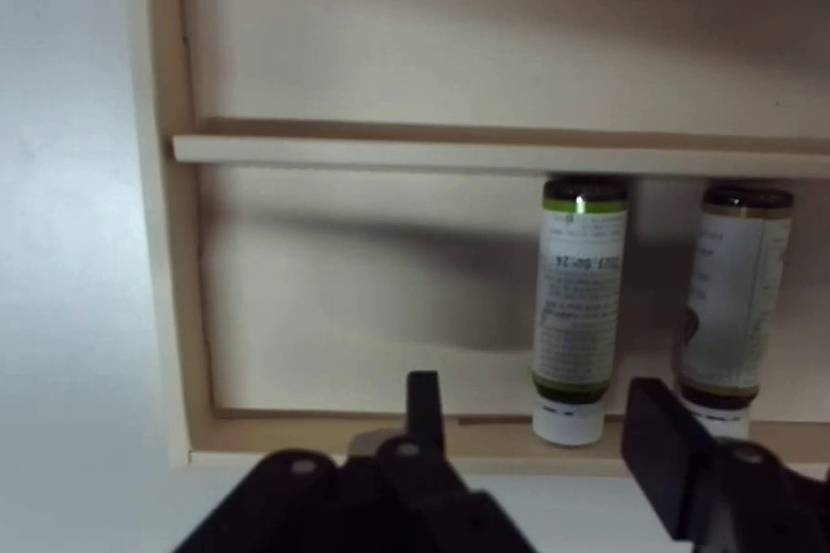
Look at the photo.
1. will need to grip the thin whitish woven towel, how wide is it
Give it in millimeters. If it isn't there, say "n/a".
n/a
2. please estimate depth for the brown-banded vial
Give it in millimeters. If it isn't there, say "n/a".
about 198 mm
3. Where in the image do you see a green-banded vial, and how far from the camera (in millimeters)? If it isn't there, say "n/a".
x=580, y=290, 195 mm
